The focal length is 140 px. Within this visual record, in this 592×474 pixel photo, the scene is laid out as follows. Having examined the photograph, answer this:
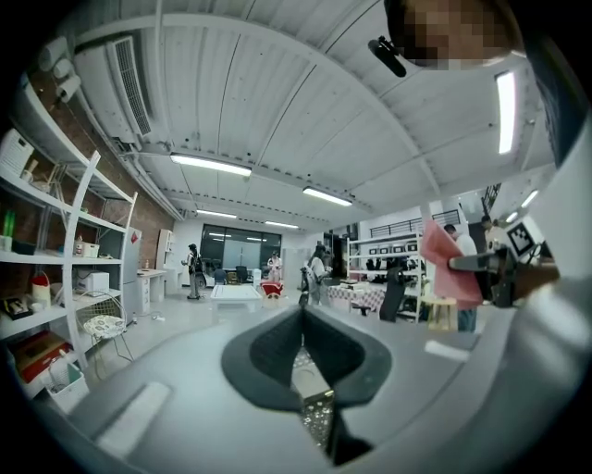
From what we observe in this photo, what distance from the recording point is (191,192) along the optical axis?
3.127 meters

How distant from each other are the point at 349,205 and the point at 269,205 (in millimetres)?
2325

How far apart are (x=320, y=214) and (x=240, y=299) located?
383.0cm

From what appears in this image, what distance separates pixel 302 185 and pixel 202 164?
71.25 inches

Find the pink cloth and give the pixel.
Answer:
(444,264)

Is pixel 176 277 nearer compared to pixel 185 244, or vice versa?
pixel 176 277

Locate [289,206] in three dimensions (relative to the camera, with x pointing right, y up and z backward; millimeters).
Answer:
(-305, 896, -4158)

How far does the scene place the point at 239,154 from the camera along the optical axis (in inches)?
78.50

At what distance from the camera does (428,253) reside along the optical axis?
0.229 metres

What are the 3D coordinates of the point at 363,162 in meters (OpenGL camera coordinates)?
(1.089, 1.264, -2.098)

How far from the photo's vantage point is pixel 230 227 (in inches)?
198.33

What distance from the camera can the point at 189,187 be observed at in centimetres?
288.1

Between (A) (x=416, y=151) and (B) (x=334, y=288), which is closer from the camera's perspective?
(A) (x=416, y=151)

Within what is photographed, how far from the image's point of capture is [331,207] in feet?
13.342

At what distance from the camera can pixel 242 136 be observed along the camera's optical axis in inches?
64.87

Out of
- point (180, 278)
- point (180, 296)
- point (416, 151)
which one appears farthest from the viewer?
point (180, 278)

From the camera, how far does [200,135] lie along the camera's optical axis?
58.97 inches

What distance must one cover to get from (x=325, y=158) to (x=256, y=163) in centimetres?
118.3
